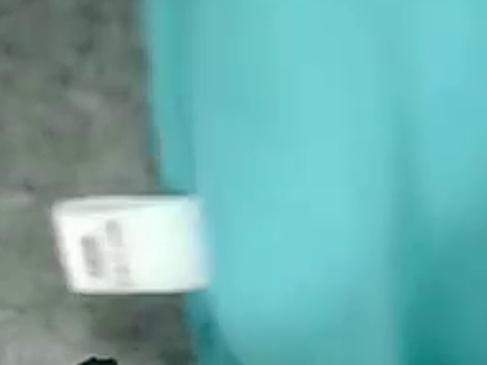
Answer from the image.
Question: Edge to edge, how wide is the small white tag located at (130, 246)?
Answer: 1.7 centimetres

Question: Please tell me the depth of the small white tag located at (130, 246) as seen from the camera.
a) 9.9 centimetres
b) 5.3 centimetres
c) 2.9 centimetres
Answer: a) 9.9 centimetres

